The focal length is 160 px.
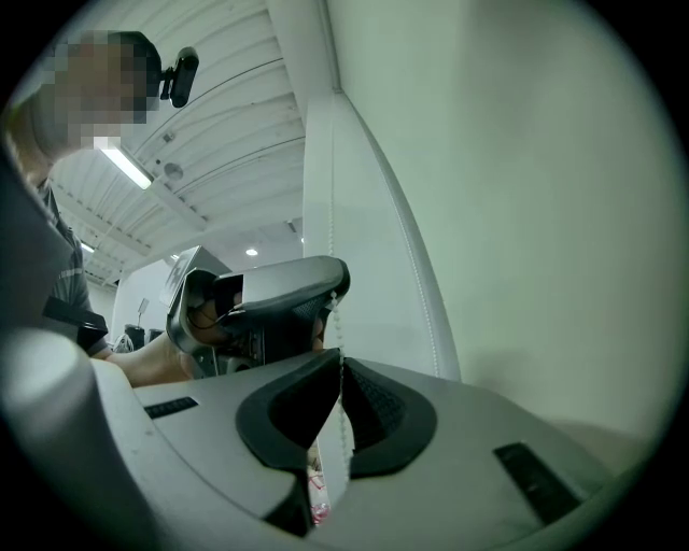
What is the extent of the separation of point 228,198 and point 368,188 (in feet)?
6.821

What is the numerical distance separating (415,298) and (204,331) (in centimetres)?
27.4

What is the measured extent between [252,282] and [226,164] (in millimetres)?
1927

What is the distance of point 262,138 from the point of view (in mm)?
1117

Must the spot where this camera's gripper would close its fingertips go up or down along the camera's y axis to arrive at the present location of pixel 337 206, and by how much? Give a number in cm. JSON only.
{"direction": "up", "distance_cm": 19.8}

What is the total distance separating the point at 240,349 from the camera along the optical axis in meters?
0.131

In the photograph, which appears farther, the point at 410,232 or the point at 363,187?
the point at 363,187

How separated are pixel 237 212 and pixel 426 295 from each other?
7.769ft

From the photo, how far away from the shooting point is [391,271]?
0.266m

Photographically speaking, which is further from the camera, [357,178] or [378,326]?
[357,178]

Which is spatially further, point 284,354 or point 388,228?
point 388,228

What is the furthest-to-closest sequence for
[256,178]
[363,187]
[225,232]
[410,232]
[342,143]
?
[225,232]
[256,178]
[342,143]
[363,187]
[410,232]

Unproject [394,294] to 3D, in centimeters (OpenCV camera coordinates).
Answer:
(8.7, 3.2, 25.2)

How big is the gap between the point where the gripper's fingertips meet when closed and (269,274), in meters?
0.070

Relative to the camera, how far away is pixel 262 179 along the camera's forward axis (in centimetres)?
153.1

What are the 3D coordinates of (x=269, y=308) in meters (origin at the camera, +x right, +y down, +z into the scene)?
(-0.051, 0.025, 0.111)

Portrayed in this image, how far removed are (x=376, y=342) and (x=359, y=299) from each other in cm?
7.2

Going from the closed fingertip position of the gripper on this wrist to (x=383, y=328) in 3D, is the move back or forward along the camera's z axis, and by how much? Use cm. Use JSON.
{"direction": "forward", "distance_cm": 13.0}

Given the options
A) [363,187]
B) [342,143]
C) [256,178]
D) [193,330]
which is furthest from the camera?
[256,178]

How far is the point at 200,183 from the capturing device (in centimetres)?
134.3

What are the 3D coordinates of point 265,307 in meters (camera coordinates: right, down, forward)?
(-0.054, 0.024, 0.109)

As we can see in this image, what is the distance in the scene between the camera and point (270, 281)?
11.3 centimetres

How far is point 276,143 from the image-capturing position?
120.0 centimetres

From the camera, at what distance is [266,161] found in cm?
135.6

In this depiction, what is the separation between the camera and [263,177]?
1.510 metres

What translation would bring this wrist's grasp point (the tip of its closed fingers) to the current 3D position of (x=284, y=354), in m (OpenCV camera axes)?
(-0.042, 0.019, 0.026)

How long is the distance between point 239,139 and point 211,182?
0.647 m
